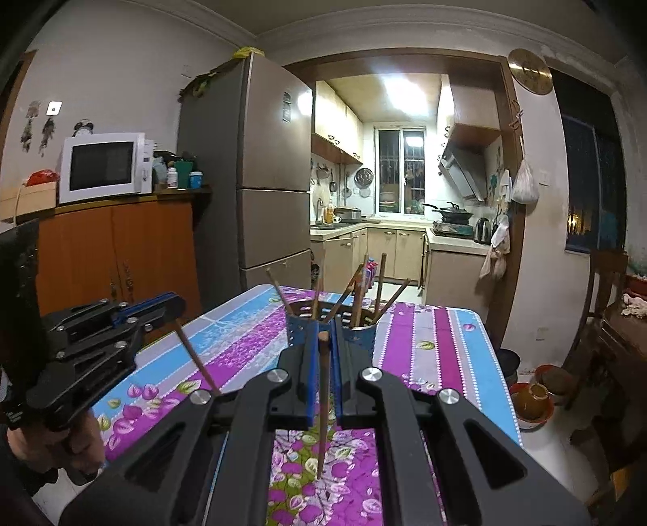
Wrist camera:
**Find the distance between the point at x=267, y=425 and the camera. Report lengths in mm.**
Roughly 58 millimetres

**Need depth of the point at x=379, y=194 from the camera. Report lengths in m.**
Roughly 3.600 metres

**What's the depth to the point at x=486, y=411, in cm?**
Roughly 29.5 centimetres

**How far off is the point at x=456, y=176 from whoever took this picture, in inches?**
Roughly 90.6 inches

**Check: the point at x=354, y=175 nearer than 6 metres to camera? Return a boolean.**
True

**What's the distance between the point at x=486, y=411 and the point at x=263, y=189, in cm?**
Roughly 112.2 centimetres

